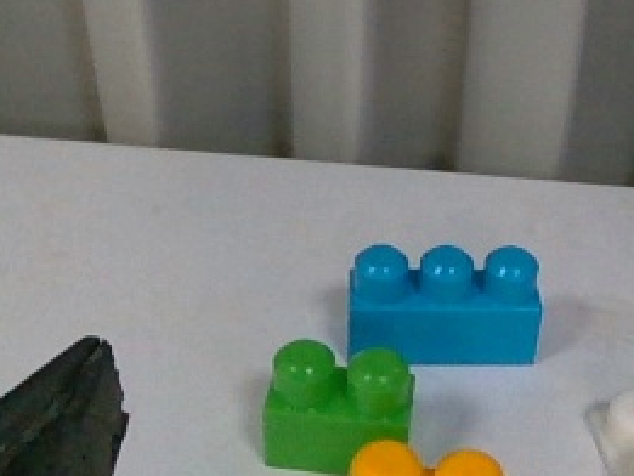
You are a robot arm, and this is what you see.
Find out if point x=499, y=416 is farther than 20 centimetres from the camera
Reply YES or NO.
YES.
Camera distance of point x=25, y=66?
74.6 centimetres.
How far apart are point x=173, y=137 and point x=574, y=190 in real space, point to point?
29.6 centimetres.
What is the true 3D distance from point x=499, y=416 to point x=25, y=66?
46.4 centimetres.
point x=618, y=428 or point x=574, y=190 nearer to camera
Point x=618, y=428.
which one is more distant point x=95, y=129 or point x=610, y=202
Point x=95, y=129.
